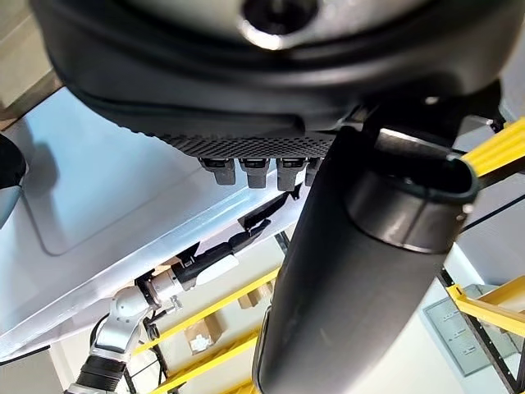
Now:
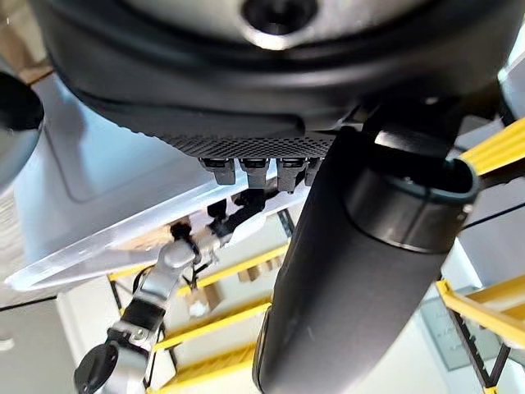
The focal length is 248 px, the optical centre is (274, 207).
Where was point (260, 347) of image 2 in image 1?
on the gripper
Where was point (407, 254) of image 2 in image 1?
on the gripper
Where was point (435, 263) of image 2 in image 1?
on the gripper
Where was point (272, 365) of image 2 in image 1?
on the gripper
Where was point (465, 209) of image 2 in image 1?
on the gripper
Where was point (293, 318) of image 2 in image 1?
on the gripper
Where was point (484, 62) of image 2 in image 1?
on the gripper
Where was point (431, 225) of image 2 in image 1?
on the gripper
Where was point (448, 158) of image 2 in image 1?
on the gripper
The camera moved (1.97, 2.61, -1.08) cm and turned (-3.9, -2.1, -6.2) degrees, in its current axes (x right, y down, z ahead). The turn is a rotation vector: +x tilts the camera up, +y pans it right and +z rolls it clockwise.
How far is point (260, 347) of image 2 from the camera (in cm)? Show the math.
Same point in image 1: it moves with the camera, so can't triangulate
Estimated depth ~ 9.2 cm
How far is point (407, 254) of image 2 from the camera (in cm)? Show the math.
Same point in image 1: it moves with the camera, so can't triangulate
Estimated depth ~ 5.4 cm
